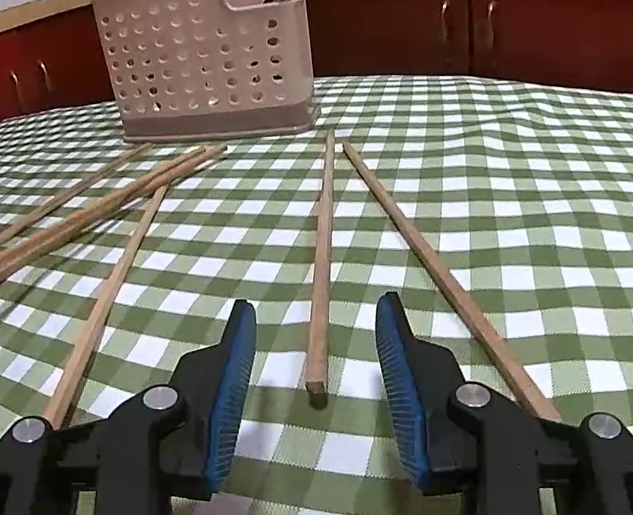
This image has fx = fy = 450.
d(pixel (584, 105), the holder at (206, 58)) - 34.0 cm
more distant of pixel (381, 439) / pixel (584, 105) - pixel (584, 105)
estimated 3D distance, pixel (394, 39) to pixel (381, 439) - 67.2 cm
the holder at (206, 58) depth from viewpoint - 32.0 cm
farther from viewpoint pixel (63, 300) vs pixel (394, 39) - pixel (394, 39)
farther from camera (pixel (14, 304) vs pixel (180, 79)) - pixel (180, 79)
